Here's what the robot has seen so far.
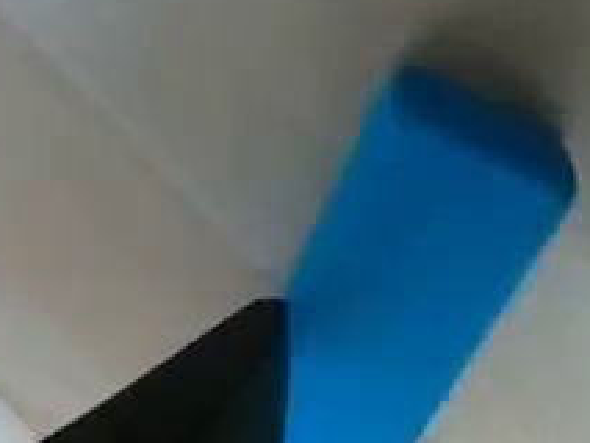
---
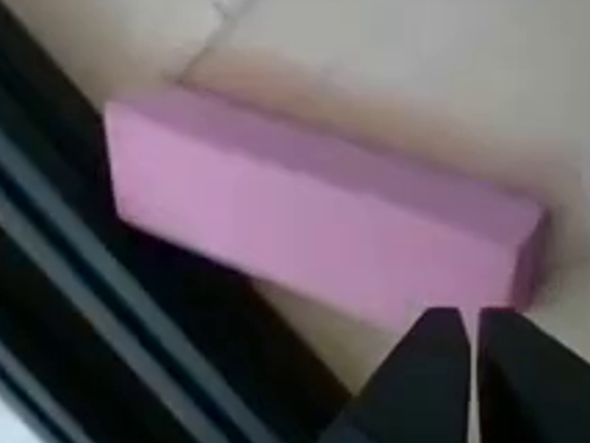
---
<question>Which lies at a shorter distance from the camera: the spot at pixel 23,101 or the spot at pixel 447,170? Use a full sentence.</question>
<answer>The spot at pixel 23,101 and the spot at pixel 447,170 differ in depth, and the closer of them is the spot at pixel 447,170.</answer>
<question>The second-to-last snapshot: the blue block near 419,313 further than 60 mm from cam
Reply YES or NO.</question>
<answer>YES</answer>
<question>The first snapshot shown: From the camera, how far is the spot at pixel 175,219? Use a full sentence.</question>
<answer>From the lens, the spot at pixel 175,219 is about 125 mm away.</answer>
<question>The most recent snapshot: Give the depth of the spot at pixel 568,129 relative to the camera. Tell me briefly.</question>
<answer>The spot at pixel 568,129 sits 128 mm from the camera.</answer>
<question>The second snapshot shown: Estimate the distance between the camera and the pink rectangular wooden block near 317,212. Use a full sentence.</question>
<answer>Relative to the camera, the pink rectangular wooden block near 317,212 sits at a depth of 142 mm.</answer>
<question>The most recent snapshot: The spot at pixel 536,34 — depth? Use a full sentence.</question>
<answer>The spot at pixel 536,34 has a depth from the camera of 123 mm.</answer>
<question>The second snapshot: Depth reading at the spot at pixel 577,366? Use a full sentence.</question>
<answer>The image puts the spot at pixel 577,366 at a depth of 85 mm.</answer>
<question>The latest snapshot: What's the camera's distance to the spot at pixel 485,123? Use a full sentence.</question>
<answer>The spot at pixel 485,123 appears at a camera distance of 135 mm.</answer>
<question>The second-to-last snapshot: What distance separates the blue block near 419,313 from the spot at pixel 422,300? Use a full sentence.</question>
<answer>As the crow flies, the blue block near 419,313 to the spot at pixel 422,300 is 2 mm.</answer>
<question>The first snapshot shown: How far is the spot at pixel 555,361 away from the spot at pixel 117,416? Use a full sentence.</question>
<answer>The actual distance between the spot at pixel 555,361 and the spot at pixel 117,416 is close to 72 mm.</answer>
